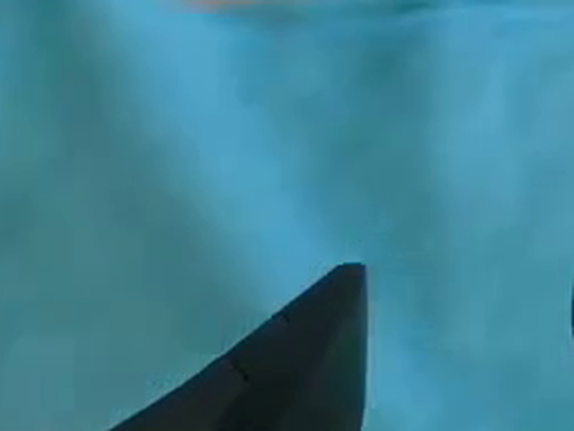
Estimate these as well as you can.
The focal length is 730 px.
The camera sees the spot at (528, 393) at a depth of 17.1 cm.
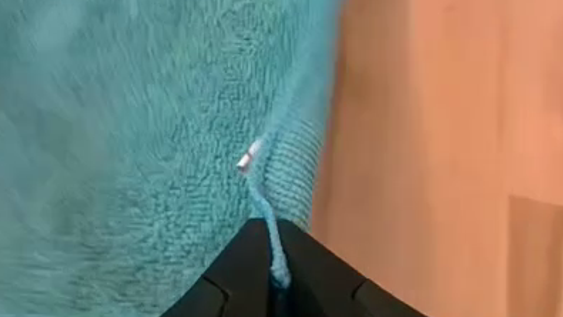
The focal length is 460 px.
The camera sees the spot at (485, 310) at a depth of 19.3 cm.
